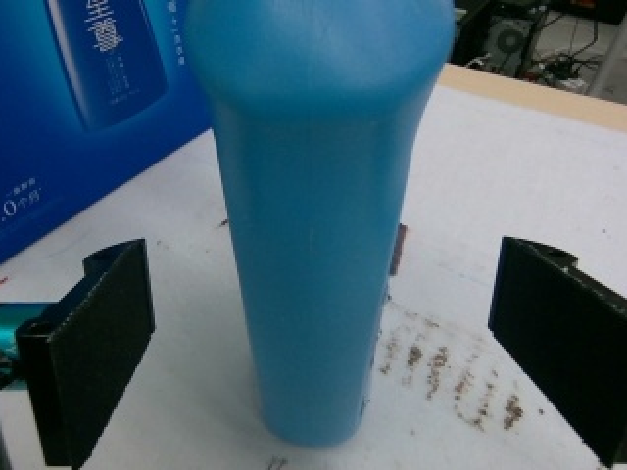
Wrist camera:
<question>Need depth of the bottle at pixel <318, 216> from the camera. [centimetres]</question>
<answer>8.5 cm.</answer>
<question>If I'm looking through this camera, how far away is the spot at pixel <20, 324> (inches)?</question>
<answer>2.6 in.</answer>
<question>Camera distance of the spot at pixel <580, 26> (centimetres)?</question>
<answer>184.4 cm.</answer>
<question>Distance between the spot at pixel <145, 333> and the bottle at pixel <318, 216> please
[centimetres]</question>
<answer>4.7 cm.</answer>
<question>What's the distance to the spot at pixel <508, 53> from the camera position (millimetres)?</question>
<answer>1470 mm.</answer>
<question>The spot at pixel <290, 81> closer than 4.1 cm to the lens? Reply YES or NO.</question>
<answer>NO.</answer>
